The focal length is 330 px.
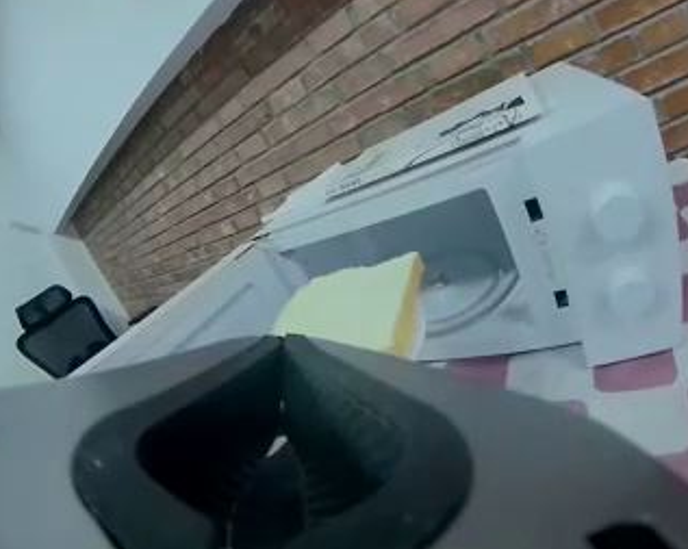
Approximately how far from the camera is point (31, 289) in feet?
5.576

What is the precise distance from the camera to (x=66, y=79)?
0.776 m

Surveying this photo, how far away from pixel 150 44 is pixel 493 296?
0.863m

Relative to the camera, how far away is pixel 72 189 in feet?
3.945

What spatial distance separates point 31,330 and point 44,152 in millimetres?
993

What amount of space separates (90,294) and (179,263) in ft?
4.107

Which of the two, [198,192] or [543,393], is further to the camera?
[198,192]

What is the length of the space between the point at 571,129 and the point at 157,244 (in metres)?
1.519

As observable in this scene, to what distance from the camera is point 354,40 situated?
53.7 cm

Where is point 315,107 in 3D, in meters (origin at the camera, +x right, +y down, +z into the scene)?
(-0.056, -0.367, 0.663)

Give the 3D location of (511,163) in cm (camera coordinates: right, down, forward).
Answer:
(14.1, -8.4, 25.3)

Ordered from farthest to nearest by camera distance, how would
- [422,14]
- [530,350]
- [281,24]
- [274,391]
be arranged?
[281,24] → [422,14] → [530,350] → [274,391]

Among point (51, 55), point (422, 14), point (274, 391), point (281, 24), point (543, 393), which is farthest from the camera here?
point (51, 55)

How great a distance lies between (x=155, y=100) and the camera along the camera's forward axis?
840 mm

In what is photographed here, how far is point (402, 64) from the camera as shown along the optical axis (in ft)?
1.761

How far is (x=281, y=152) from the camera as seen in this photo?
77.6cm

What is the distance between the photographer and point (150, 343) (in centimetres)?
32.3

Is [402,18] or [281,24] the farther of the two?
[281,24]

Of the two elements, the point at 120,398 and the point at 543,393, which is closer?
the point at 120,398

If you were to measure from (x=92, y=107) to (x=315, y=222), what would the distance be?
101.3 cm

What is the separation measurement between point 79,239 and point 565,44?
2708mm

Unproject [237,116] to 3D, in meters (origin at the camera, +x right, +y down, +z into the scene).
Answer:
(-0.276, -0.407, 0.758)

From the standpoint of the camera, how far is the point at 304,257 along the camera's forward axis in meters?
0.488
